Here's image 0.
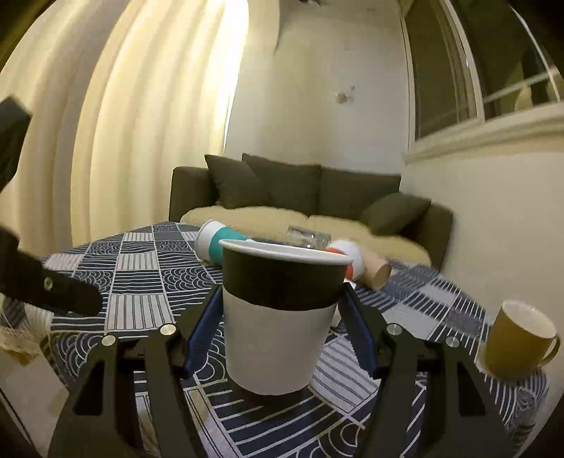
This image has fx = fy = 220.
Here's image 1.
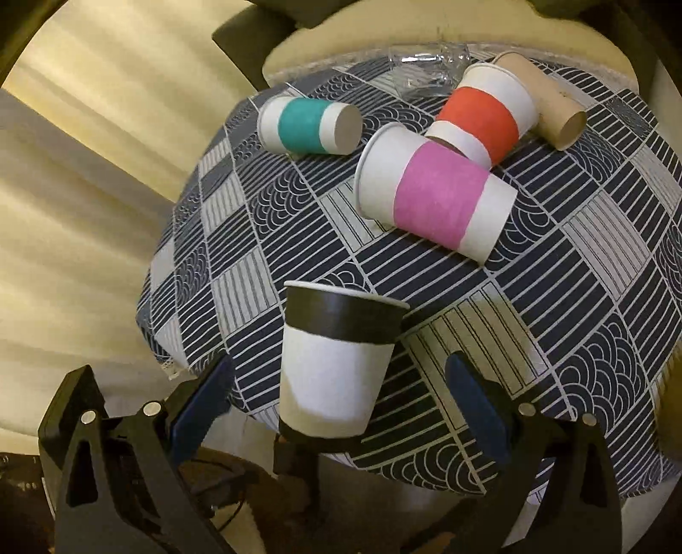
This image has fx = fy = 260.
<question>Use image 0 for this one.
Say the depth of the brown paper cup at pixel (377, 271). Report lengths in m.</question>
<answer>0.3 metres</answer>
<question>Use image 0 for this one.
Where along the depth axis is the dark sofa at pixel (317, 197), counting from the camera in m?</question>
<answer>1.4 metres</answer>
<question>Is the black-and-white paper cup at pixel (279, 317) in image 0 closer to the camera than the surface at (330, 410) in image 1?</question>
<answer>yes</answer>
